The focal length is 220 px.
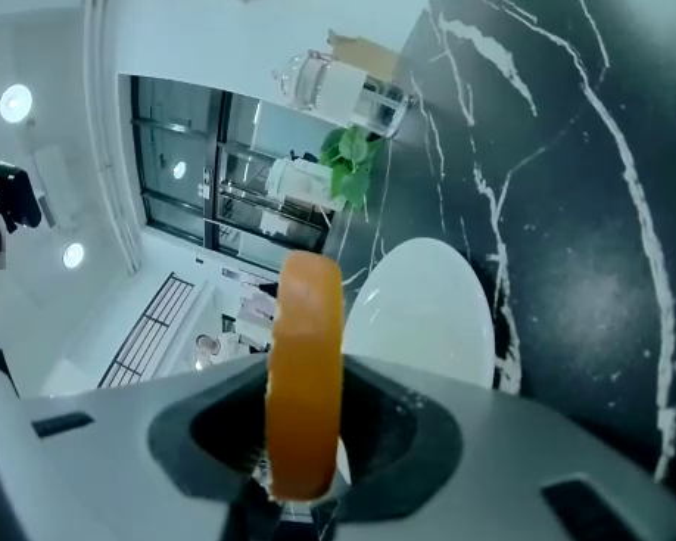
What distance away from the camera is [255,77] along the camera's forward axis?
210.4cm

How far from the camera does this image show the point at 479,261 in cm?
9.9

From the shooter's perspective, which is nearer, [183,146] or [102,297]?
[183,146]

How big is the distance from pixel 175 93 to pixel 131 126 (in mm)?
1219

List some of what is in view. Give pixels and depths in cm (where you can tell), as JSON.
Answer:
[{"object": "plate", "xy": [432, 314], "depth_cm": 11.9}, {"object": "bread", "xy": [307, 355]}]

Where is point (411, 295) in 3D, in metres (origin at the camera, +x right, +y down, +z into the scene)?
(0.047, 0.016, 0.142)

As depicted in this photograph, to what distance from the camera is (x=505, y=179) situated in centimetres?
9.0

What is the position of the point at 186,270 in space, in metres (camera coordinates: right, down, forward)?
(-3.571, 0.067, 4.554)

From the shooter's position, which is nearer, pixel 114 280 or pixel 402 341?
pixel 402 341

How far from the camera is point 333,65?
0.750 ft

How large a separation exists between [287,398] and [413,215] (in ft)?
0.52

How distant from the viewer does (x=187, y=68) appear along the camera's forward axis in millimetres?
1892

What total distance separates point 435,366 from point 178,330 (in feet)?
17.90

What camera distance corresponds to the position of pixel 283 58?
1.94 m

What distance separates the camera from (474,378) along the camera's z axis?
0.08 metres

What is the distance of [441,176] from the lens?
5.83 inches

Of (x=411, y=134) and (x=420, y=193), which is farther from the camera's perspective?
(x=411, y=134)

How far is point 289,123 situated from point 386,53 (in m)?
1.62
